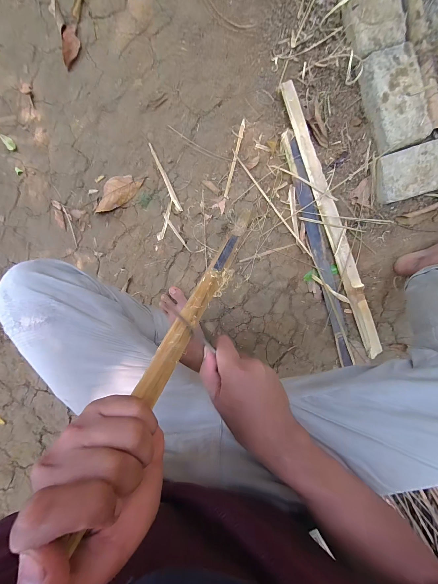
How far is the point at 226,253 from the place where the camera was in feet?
1.411

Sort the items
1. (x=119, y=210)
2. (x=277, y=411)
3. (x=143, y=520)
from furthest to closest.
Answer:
(x=119, y=210) → (x=277, y=411) → (x=143, y=520)

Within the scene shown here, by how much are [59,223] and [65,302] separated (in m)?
0.485

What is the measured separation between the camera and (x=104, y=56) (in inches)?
26.46

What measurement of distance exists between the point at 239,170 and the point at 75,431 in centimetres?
66.7

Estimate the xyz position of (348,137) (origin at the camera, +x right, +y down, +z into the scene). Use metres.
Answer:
(0.322, -0.383, 0.614)

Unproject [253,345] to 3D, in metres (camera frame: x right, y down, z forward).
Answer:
(0.100, 0.154, 0.708)

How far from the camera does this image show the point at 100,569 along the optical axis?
5.12 inches

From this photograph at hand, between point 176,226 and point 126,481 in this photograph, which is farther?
point 176,226

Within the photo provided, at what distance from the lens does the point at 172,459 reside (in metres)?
0.330

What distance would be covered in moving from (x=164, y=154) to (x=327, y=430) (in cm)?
72.7

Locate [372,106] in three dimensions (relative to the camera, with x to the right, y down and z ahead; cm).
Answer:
(35.4, -42.9, 57.2)

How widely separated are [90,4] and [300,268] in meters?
0.910

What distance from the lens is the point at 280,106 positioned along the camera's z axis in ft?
2.100

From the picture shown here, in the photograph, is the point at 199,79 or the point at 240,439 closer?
the point at 240,439

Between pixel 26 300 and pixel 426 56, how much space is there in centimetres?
95.5

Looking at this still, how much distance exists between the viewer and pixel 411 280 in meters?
0.562

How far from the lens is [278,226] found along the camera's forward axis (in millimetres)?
653

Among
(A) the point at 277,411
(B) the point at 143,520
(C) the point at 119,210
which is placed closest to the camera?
(B) the point at 143,520

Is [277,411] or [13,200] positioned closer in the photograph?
[277,411]

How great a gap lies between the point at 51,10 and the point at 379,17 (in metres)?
0.835

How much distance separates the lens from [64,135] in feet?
2.303

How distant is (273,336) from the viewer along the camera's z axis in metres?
0.699
